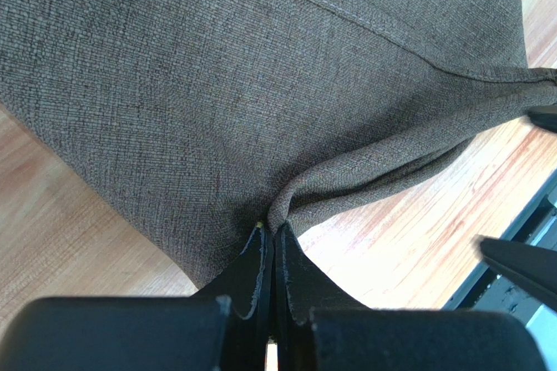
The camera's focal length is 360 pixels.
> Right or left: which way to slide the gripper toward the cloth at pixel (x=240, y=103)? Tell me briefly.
Compared with the jaws, the cloth at pixel (x=240, y=103) is off to the left.
